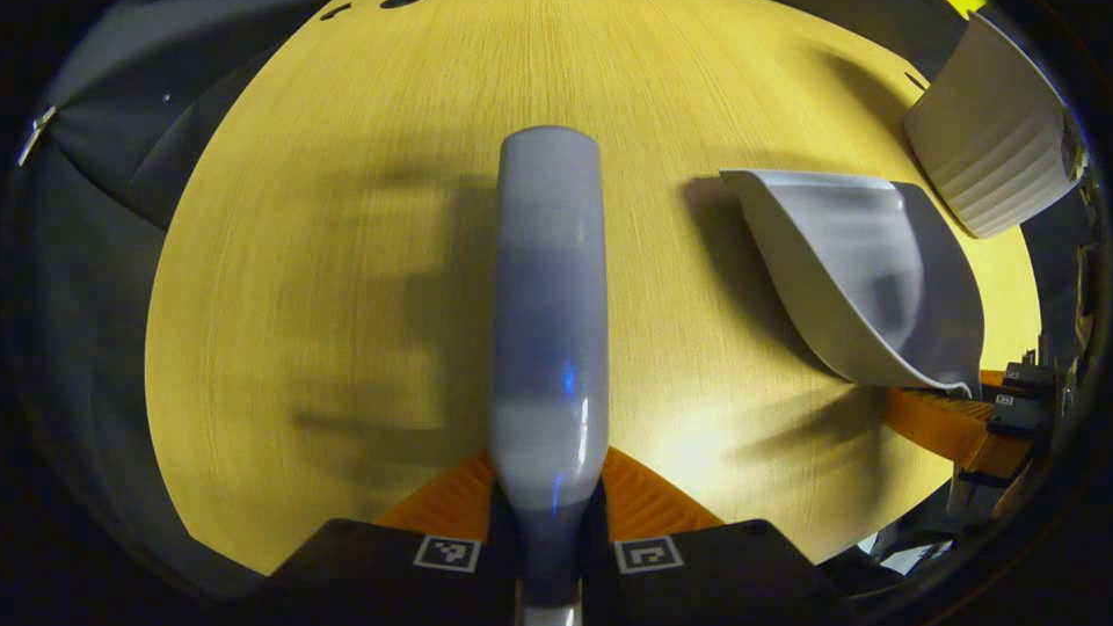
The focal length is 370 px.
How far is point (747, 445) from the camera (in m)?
0.148
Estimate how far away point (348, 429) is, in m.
0.147
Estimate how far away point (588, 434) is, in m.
0.092
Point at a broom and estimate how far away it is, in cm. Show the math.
Location: (550, 319)
Edges: (490, 408), (608, 408)
Span in the image = 608 - 490 = 118 px
Real span ~ 3.2 cm
Distance from the camera = focal length * real span / span in the image = 370 * 3.2 / 118 = 10.0 cm
